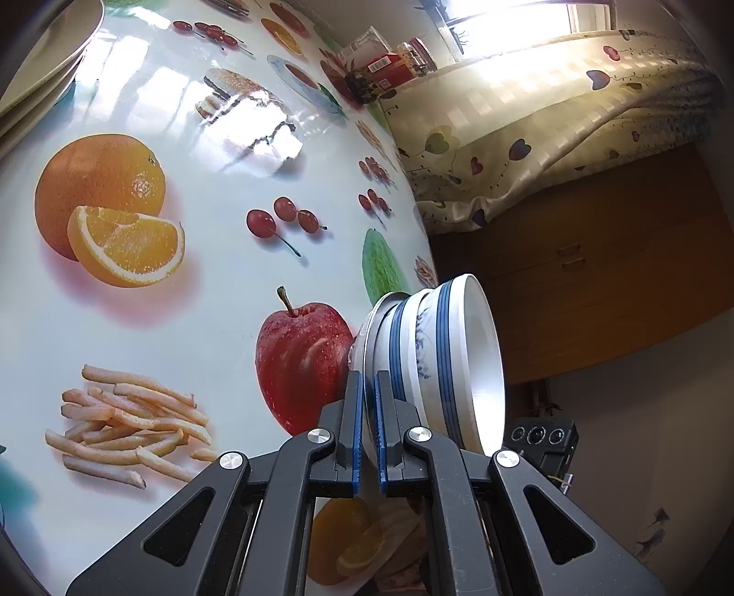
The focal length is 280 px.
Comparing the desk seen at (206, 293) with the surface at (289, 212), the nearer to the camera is the desk seen at (206, 293).
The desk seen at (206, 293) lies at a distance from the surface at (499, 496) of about 13.0 centimeters.
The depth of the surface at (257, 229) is 14.2 centimeters.
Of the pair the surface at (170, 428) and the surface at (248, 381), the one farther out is the surface at (248, 381).
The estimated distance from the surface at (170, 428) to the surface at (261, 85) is 24.3 centimeters.
